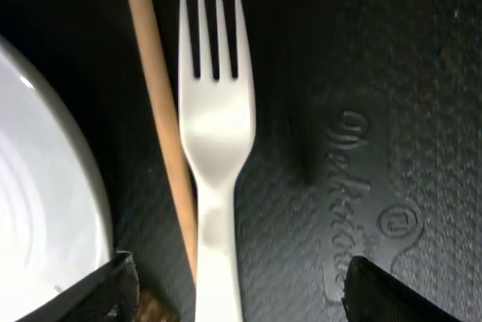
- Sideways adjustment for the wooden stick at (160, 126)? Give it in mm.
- Just about 27 mm left.
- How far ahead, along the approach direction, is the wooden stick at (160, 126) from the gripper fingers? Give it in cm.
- Looks like 3.1 cm.
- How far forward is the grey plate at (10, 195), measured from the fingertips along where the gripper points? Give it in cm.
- Something like 3.6 cm.
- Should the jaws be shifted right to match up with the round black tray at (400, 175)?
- yes
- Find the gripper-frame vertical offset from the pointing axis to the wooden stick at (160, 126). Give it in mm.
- Move 34 mm up.
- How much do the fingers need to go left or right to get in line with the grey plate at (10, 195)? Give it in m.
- It's 0.093 m left.
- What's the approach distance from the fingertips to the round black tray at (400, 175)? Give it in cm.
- Something like 2.8 cm.
